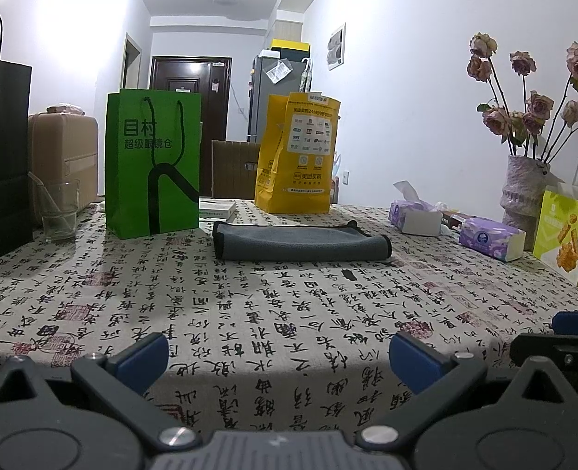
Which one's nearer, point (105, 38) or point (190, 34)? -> point (105, 38)
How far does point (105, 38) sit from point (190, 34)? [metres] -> 2.14
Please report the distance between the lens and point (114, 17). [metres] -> 2.56
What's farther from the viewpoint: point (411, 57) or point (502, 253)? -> point (411, 57)
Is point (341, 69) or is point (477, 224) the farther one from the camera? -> point (341, 69)
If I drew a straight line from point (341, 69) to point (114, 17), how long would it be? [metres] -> 2.24
